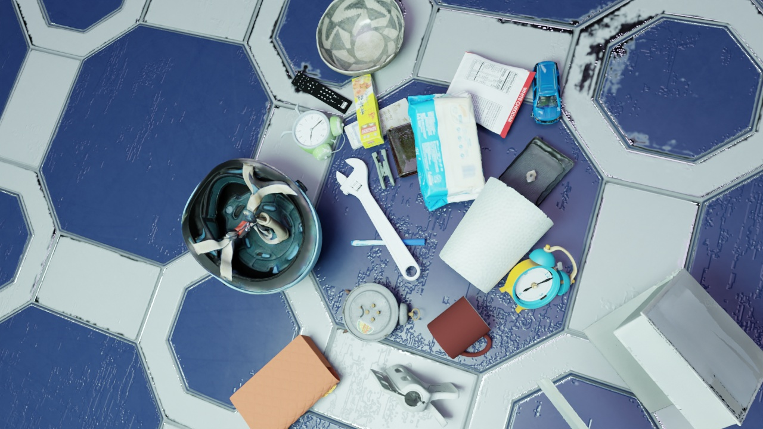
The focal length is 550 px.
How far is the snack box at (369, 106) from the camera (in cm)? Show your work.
Opposite edges: (361, 75), (372, 146)
Real span ~ 14.1 cm
Span in pixels = sqrt((372 - 361)**2 + (146 - 75)**2) = 72 px
Distance from the camera = focal length * real span / span in pixels = 550 * 14.1 / 72 = 107.7 cm
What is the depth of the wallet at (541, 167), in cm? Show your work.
Opposite edges: (556, 149), (518, 192)
Real span ~ 10.3 cm
Span in pixels = sqrt((556 - 518)**2 + (192 - 149)**2) = 57 px
Distance from the camera = focal length * real span / span in pixels = 550 * 10.3 / 57 = 99.4 cm
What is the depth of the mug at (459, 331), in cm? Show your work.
Opposite edges: (446, 308), (483, 354)
Real span ~ 10.1 cm
Span in pixels = sqrt((483 - 446)**2 + (354 - 308)**2) = 59 px
Distance from the camera = focal length * real span / span in pixels = 550 * 10.1 / 59 = 94.2 cm
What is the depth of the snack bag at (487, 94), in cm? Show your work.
Opposite edges: (454, 74), (520, 106)
Real span ~ 13.8 cm
Span in pixels = sqrt((520 - 454)**2 + (106 - 74)**2) = 73 px
Distance from the camera = focal length * real span / span in pixels = 550 * 13.8 / 73 = 104.0 cm
